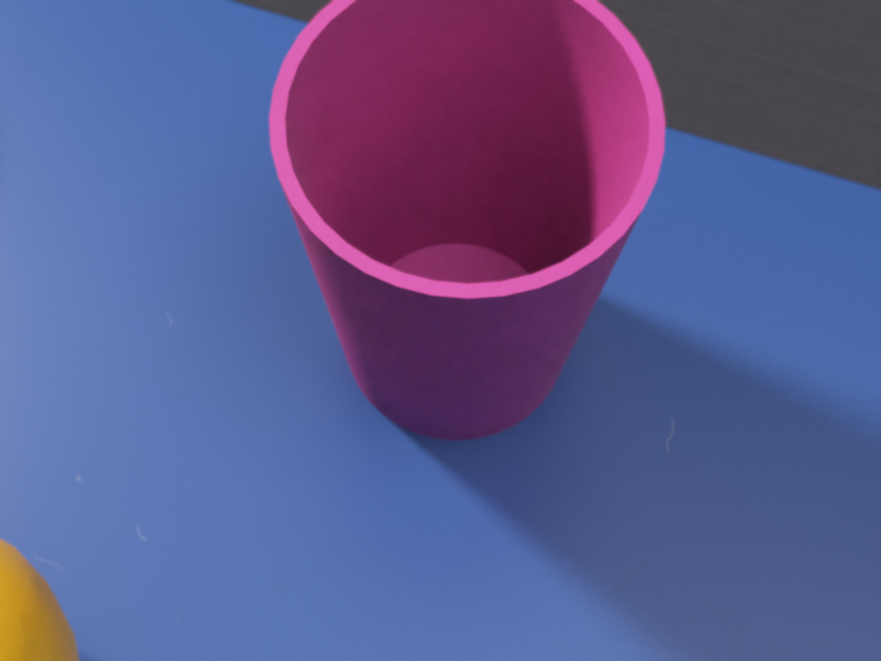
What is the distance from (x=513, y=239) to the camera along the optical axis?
442mm

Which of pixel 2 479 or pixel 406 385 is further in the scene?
pixel 2 479

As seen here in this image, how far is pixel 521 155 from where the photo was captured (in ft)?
1.360

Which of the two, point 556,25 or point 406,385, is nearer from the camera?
point 556,25

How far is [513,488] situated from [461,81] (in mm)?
97

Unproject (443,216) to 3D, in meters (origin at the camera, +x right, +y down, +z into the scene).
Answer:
(0.001, -0.027, 0.441)

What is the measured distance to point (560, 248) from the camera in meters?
0.426

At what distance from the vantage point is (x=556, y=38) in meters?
0.377

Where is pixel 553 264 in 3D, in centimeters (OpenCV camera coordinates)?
(2.7, -1.6, 43.3)

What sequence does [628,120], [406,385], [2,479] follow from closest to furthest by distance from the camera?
[628,120] → [406,385] → [2,479]

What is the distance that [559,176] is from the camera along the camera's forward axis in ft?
1.344

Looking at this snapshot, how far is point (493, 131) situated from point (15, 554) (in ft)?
0.455

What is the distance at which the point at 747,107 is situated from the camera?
2.469 ft

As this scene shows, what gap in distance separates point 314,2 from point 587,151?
41.7cm

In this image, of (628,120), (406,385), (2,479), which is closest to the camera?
(628,120)

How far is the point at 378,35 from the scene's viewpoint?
377 mm

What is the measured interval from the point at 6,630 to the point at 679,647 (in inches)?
5.96

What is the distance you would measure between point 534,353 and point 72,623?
124 mm

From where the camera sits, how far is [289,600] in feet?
1.368

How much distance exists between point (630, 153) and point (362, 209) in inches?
3.00

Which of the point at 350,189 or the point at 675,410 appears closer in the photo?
the point at 350,189

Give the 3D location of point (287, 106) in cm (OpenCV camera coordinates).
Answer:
(-3.0, -4.3, 35.4)

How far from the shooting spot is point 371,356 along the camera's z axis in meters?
0.393
